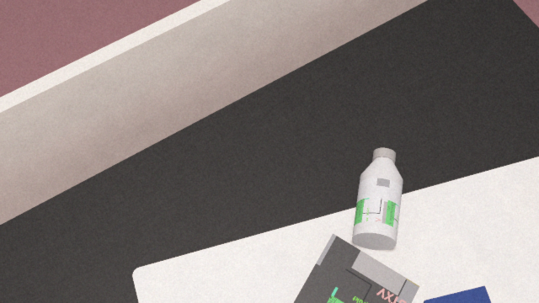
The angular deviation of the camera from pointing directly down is 28 degrees.
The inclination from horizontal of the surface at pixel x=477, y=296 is 0 degrees.
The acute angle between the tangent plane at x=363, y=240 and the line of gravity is 0 degrees.
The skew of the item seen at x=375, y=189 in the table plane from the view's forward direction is 9 degrees.
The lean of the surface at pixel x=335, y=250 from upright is 80 degrees.
